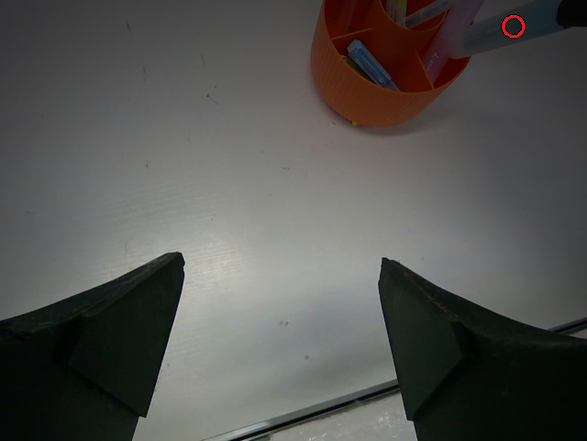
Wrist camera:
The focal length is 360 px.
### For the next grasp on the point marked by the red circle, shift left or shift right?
Right

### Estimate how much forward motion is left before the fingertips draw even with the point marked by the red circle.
7.6 in

